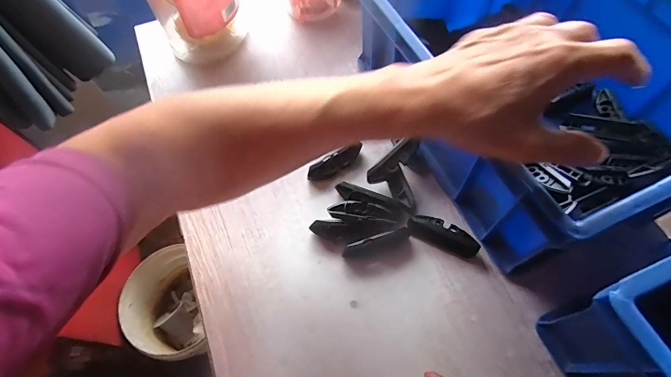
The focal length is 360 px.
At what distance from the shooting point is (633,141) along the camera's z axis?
1.296 feet

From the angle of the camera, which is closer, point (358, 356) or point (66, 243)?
point (66, 243)

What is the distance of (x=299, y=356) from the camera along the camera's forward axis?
1.075 ft

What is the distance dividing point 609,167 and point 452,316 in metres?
0.228

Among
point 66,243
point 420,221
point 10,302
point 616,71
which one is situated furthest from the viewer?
point 420,221

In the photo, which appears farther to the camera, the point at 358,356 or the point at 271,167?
the point at 358,356

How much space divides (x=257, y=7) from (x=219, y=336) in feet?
1.528

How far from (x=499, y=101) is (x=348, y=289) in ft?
0.729

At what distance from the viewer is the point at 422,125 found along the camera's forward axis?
0.730ft

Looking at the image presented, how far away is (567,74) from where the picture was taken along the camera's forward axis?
0.699 feet

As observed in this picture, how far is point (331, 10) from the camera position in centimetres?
53.4

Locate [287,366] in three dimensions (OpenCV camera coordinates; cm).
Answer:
(-4.3, 16.0, 32.4)

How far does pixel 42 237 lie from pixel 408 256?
29.0 cm

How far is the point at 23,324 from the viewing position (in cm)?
17.7

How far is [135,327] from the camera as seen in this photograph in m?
0.916

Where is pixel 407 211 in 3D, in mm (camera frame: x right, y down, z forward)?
(74, 24, 375)

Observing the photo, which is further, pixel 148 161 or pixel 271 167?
pixel 271 167

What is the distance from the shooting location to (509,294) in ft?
1.132

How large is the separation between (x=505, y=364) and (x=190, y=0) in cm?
50.2

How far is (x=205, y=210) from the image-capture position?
0.392m

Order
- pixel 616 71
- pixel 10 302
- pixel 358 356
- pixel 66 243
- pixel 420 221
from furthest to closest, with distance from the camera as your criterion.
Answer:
pixel 420 221
pixel 358 356
pixel 616 71
pixel 66 243
pixel 10 302

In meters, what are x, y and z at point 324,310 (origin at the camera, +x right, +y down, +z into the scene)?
(-0.011, 0.117, 0.345)

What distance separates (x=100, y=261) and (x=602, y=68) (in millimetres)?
323
